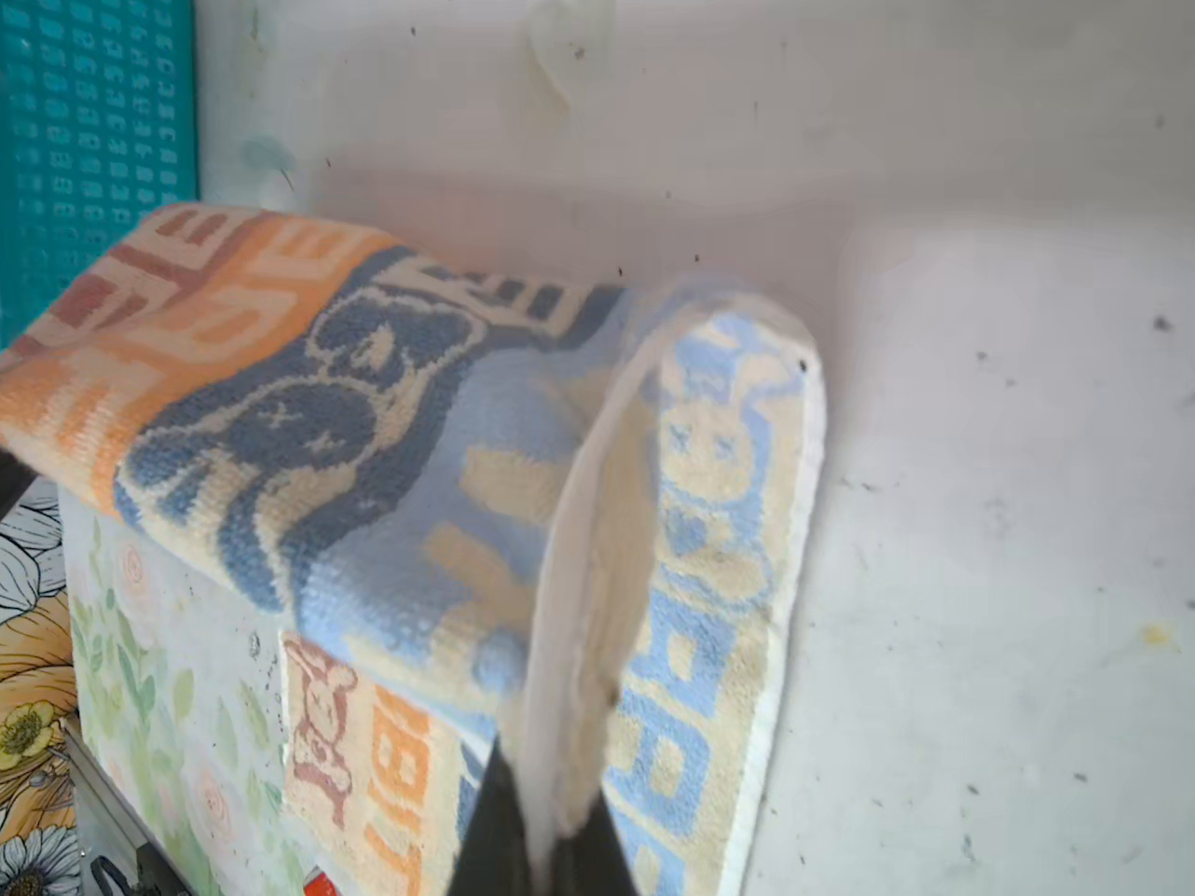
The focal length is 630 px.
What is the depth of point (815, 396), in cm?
16.7
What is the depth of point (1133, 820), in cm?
13.9
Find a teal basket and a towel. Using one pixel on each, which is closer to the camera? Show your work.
Teal basket: at (12, 22), depth ≈ 26.6 cm
Towel: at (441, 457), depth ≈ 13.4 cm
Comparison: 13.4 < 26.6
Closer to the camera: towel
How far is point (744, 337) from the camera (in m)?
0.17
